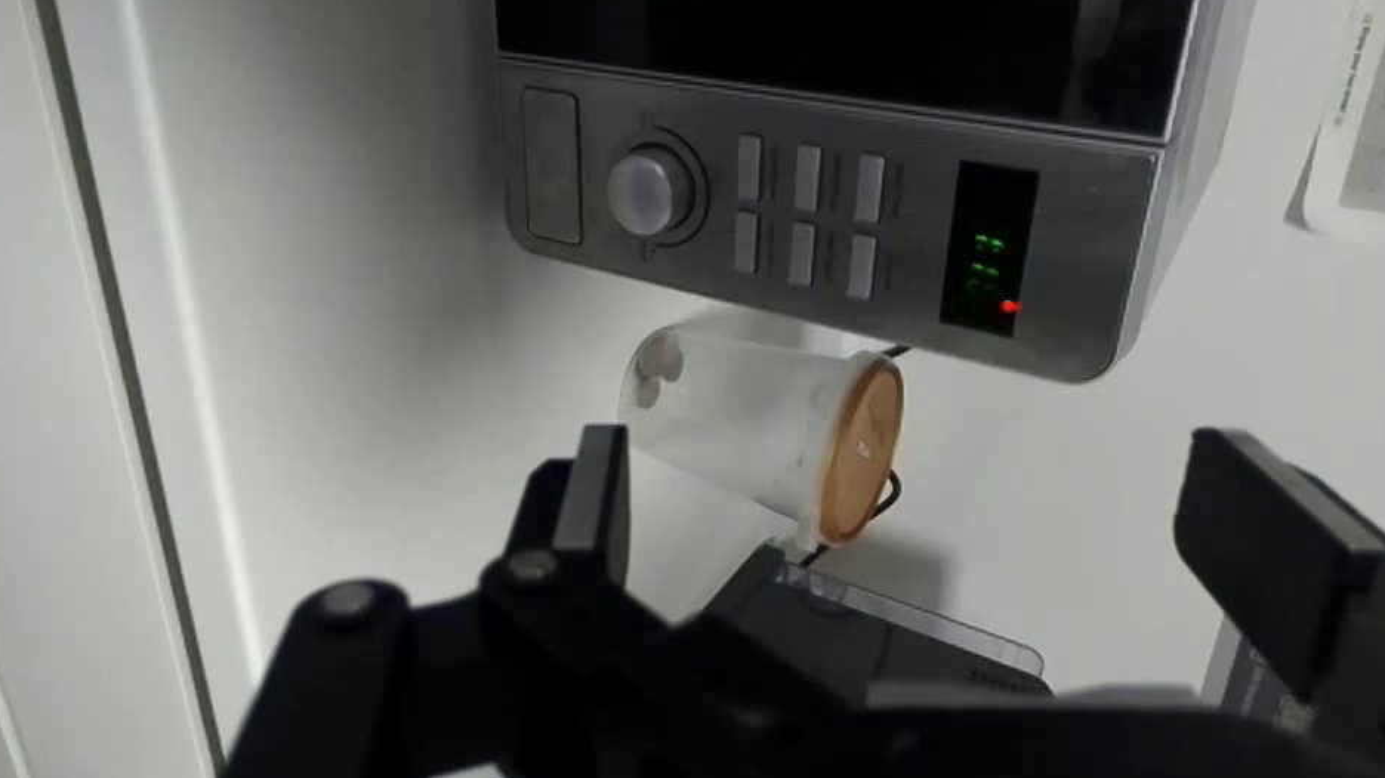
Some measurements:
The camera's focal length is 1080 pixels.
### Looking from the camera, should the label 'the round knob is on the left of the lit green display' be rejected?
no

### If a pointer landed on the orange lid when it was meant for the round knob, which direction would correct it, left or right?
left

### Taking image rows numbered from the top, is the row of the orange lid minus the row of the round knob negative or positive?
positive

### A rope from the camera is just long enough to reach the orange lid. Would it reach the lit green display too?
yes

